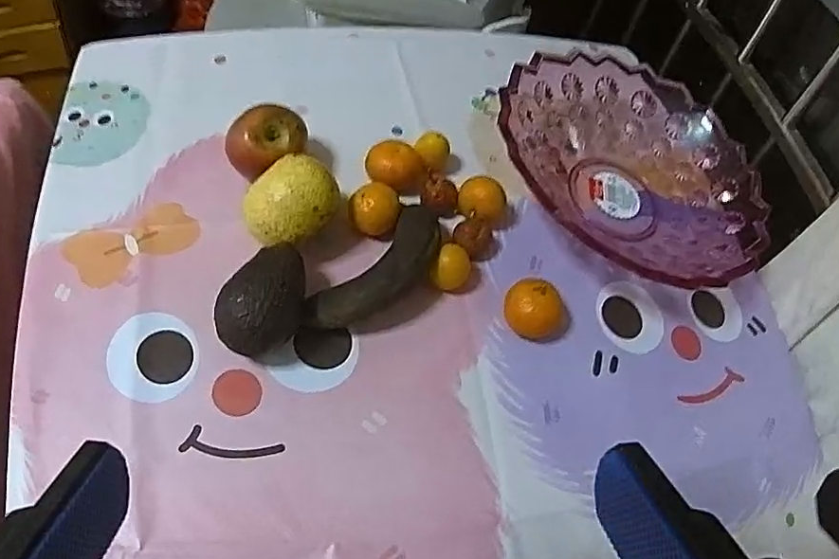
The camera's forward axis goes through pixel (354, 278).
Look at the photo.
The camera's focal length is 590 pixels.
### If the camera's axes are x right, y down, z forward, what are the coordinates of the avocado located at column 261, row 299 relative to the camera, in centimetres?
(-6.0, 0.8, 36.9)

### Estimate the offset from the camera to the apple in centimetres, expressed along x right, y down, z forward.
(-7.0, -12.0, 44.2)

